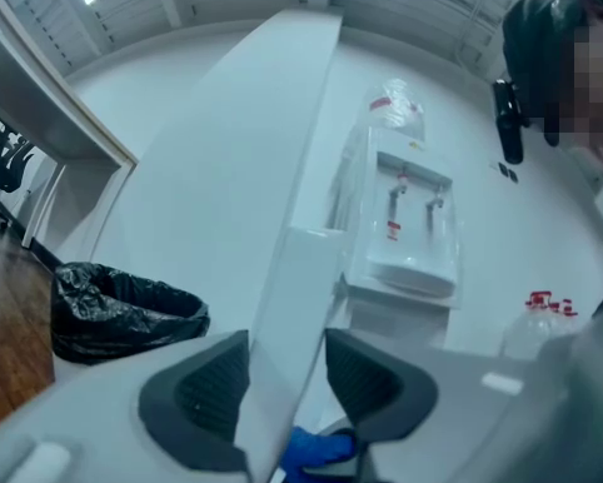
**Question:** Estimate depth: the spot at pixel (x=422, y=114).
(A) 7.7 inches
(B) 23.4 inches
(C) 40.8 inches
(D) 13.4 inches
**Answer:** B

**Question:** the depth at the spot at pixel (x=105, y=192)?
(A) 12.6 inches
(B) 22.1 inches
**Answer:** B

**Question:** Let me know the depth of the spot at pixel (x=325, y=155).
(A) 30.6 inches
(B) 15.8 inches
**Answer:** A

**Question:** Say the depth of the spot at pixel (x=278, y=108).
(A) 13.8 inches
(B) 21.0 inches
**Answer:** B

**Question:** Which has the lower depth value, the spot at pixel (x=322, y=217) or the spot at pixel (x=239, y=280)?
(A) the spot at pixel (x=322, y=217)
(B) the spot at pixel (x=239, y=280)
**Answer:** B

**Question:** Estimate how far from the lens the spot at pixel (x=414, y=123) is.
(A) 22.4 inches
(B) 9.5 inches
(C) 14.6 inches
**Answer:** A

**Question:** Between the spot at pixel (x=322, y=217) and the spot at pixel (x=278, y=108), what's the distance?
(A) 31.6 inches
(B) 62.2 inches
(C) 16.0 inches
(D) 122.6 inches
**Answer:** C

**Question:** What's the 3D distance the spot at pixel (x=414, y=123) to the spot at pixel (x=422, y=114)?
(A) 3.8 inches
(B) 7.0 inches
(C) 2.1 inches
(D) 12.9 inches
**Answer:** A

